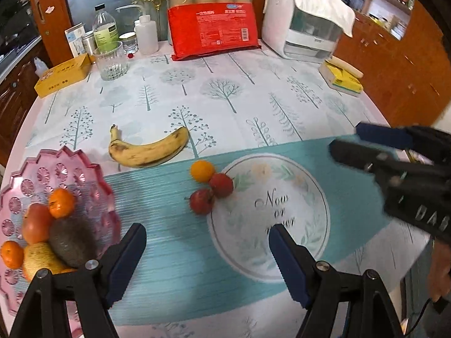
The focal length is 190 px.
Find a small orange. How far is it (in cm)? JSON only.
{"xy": [202, 170], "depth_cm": 26.6}
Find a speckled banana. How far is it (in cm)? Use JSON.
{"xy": [147, 151], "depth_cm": 27.2}
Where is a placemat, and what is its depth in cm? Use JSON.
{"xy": [175, 261], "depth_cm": 23.1}
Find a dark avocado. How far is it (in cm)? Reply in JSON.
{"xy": [73, 241], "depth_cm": 18.3}
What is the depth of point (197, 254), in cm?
23.7
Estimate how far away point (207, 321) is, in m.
0.194
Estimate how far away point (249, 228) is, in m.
0.256
